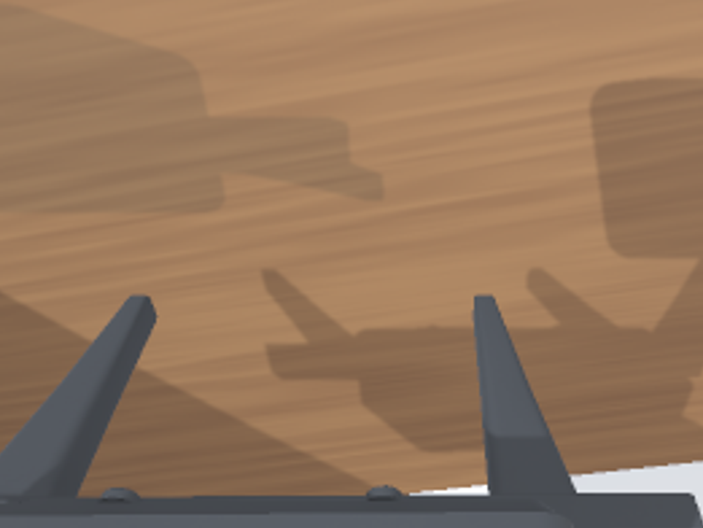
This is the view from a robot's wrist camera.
Is the distance from the camera to the surface at (399, 111) greater than the distance to the surface at (615, 335)? Return a boolean. -> false
Say which is nearer to the lens: the surface at (47, 87) or the surface at (394, 265). -> When the surface at (47, 87) and the surface at (394, 265) are compared by distance to the camera, the closer is the surface at (47, 87).
Answer this for the image: the surface at (351, 456) closer to the camera than the surface at (30, 20)? Return a boolean. -> false
